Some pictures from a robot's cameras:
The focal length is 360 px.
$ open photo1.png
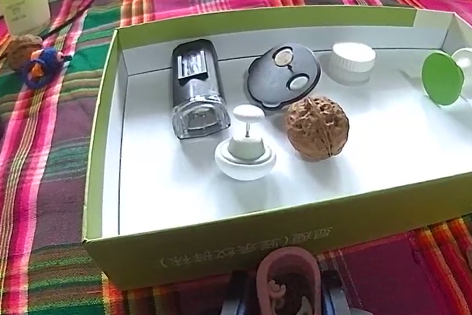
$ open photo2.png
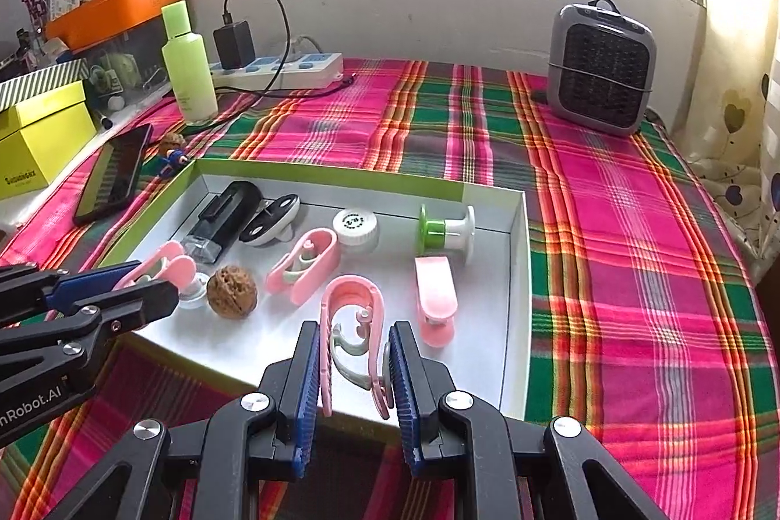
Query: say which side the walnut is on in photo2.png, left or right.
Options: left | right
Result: left
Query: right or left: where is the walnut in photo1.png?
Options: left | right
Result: right
